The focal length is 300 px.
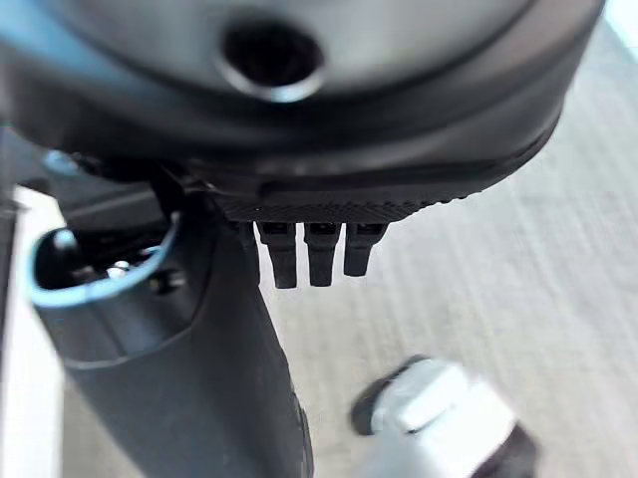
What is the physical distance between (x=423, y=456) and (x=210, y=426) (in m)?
0.20

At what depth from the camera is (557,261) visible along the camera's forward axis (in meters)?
0.60

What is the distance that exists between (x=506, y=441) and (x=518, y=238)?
0.52m

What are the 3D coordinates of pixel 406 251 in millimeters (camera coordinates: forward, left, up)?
(621, -183, -3)

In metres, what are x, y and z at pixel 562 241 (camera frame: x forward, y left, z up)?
(0.608, -0.499, 0.018)

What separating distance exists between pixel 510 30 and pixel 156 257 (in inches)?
2.64

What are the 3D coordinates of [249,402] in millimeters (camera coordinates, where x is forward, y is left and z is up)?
(70, 16, -36)

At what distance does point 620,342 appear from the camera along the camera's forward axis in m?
0.55

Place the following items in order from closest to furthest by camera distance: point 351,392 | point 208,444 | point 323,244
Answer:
point 208,444 → point 323,244 → point 351,392

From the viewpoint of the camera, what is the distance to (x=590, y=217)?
618 mm

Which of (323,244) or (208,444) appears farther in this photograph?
(323,244)

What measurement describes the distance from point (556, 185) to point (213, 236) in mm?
803

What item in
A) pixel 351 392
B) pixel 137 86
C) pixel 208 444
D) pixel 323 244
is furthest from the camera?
pixel 351 392

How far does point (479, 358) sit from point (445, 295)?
0.424 ft

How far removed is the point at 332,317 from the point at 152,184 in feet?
1.86

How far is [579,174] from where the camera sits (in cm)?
64.7

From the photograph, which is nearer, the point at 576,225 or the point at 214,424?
the point at 214,424

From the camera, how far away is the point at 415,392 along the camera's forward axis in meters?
0.23

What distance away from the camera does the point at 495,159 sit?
6.2 cm

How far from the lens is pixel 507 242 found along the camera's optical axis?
0.61m

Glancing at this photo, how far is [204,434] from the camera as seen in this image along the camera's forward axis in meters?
0.07

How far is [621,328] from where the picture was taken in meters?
0.55

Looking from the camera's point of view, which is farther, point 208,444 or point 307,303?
point 307,303
